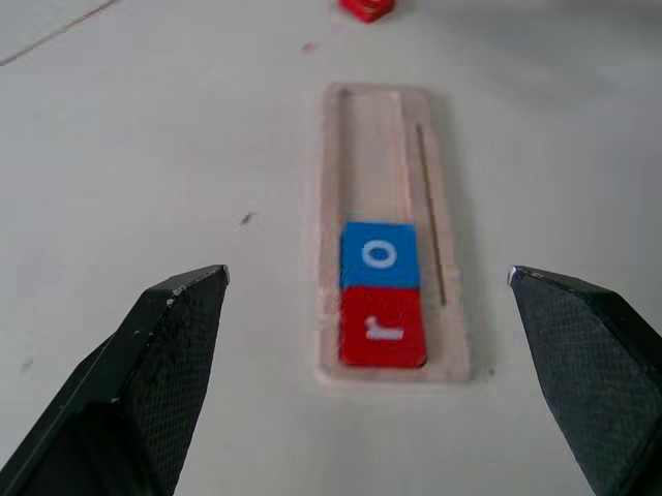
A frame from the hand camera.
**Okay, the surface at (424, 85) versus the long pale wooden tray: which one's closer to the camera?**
Should be the long pale wooden tray.

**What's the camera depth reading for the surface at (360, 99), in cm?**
Looks like 23.3 cm.

